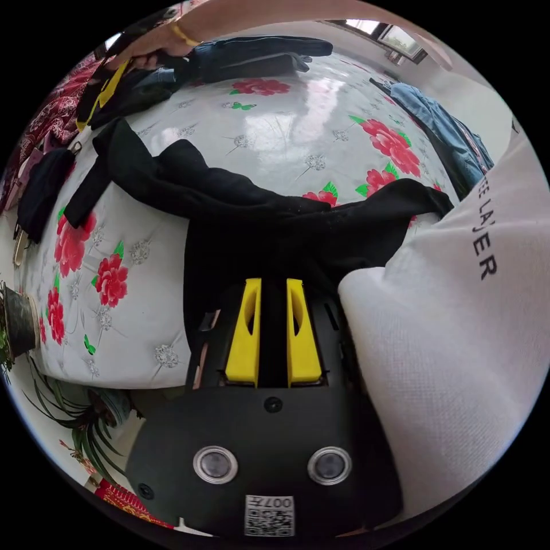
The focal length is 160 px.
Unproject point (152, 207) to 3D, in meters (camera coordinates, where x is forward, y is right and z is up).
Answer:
(0.171, -0.172, 0.099)

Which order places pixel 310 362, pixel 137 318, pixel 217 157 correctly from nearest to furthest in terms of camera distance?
pixel 310 362 → pixel 137 318 → pixel 217 157

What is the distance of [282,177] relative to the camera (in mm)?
201

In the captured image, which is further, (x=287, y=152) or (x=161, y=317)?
(x=287, y=152)

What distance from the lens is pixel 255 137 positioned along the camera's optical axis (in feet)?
0.656

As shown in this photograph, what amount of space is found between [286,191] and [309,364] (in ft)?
0.680

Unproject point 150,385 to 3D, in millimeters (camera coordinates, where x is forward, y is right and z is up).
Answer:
(157, -183, -154)

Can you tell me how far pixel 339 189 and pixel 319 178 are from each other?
0.114 feet

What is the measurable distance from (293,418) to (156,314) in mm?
193

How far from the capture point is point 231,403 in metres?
0.045

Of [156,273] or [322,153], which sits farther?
[322,153]

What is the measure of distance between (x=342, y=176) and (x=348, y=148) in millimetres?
81

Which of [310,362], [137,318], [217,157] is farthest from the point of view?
[217,157]

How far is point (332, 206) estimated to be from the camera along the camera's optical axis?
20.8cm

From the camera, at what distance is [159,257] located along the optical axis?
6.64 inches

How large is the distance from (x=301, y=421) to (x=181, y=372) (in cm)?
18.8

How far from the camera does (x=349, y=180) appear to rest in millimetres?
217

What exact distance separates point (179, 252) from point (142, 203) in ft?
0.349

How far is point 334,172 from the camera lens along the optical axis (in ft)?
0.704

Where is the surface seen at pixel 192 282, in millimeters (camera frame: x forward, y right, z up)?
(172, -97, -4)

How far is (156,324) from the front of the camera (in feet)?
0.521

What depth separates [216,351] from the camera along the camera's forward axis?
68 millimetres
